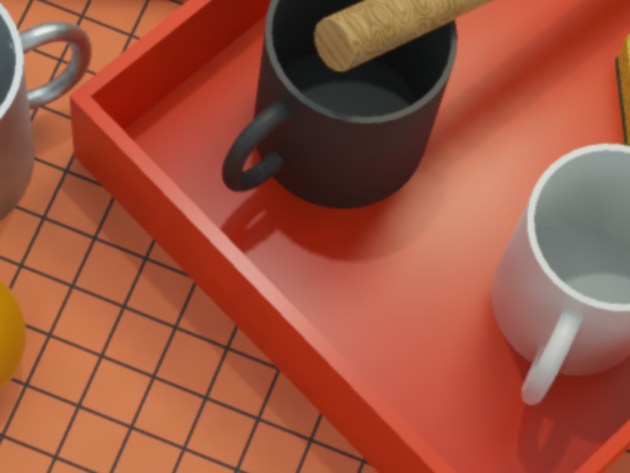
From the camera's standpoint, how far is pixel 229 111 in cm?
105.3

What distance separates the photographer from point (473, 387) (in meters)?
1.010

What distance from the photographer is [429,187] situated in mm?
1047

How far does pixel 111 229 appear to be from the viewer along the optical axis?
3.372 ft

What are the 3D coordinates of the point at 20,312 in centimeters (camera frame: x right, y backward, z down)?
(-14.0, -96.5, 3.6)

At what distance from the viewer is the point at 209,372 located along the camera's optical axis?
1.005 m

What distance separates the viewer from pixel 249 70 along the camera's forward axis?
1.062 metres

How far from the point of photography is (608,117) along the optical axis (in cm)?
106.9

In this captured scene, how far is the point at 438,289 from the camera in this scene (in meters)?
1.027

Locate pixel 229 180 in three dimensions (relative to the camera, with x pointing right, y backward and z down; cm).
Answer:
(-4.1, -97.5, -2.7)

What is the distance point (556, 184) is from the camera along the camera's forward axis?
97.4 centimetres
